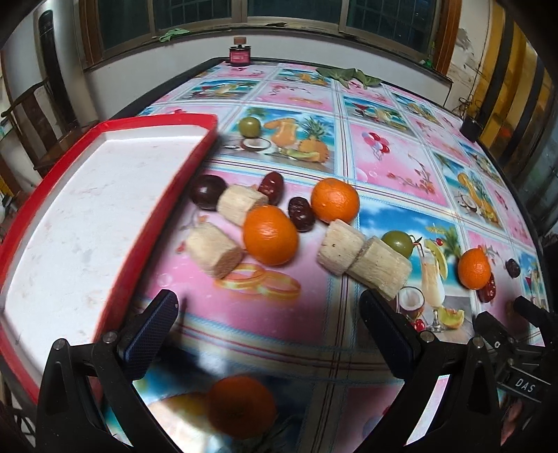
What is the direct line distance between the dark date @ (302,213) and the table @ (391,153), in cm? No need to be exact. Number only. 18
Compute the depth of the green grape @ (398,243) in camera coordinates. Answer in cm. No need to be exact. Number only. 13
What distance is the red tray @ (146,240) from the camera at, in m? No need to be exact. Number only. 0.12
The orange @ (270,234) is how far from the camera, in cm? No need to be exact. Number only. 12
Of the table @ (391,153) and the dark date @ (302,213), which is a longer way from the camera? table
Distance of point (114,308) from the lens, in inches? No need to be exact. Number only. 4
